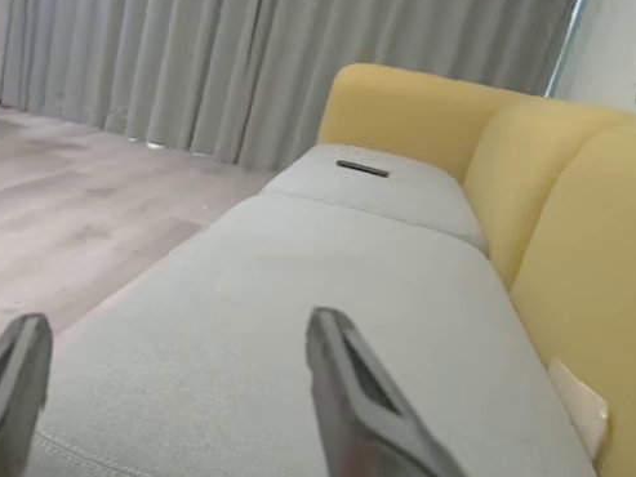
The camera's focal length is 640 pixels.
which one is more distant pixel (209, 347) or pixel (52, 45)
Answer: Pixel (52, 45)
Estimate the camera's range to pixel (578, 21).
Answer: About 322 centimetres
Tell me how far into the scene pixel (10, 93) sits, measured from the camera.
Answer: About 371 centimetres
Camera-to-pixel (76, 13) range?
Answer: About 358 centimetres
